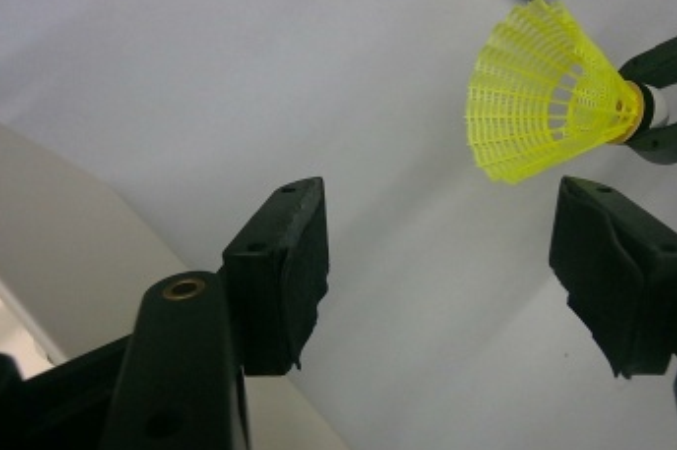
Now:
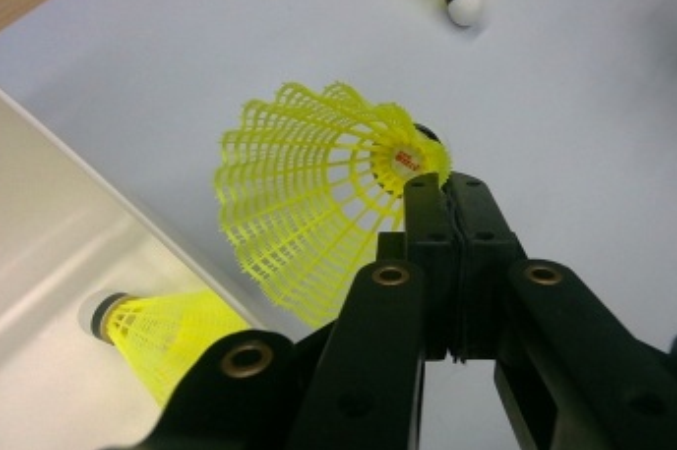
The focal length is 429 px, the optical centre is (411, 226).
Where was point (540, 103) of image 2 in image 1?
hidden
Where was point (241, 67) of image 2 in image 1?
[255, 38]
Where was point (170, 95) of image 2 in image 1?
[170, 68]
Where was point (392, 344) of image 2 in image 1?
on the gripper
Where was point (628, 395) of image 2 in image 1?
on the gripper
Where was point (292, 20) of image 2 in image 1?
out of view
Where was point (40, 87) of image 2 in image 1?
[21, 50]
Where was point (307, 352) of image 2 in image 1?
on the gripper
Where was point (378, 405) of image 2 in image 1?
on the gripper
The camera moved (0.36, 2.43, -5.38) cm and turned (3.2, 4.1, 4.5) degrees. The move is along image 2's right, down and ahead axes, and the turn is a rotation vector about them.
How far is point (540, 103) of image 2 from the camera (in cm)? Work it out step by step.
Same point in image 1: hidden, so can't triangulate
Estimated depth ~ 32.8 cm
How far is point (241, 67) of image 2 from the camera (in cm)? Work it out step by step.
Same point in image 1: (255, 38)
Lens distortion: small
Corrected for the turn = (255, 38) rotated by (-3.2, -4.1, -4.5) degrees = (210, 75)
Shift in x = 210 - 241 = -31 px
Pixels from centre = 210 - 411 = -201 px
Depth = (focal length * move right - pixels from centre * move ahead) / shift = (429 * 0.36 - (-201) * (-5.38)) / (-31) = (154.44 - 1081.38) / (-31) = -926.94 / (-31) = 29.9 cm
